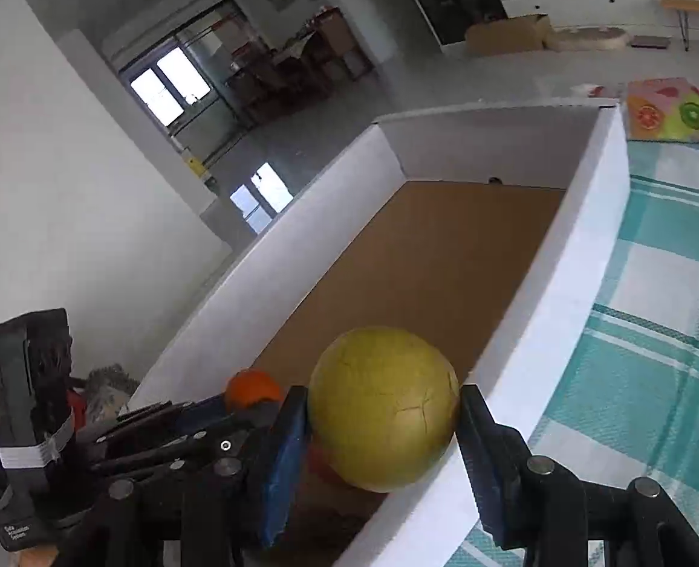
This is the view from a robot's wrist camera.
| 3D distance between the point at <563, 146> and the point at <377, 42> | 421 centimeters |
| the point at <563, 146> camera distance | 28 centimeters |
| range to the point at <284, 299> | 42 centimeters |
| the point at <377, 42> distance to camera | 359 centimeters |
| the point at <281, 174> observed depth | 256 centimeters |
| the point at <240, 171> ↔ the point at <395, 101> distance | 162 centimeters |
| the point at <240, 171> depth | 332 centimeters |
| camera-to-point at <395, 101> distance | 247 centimeters |
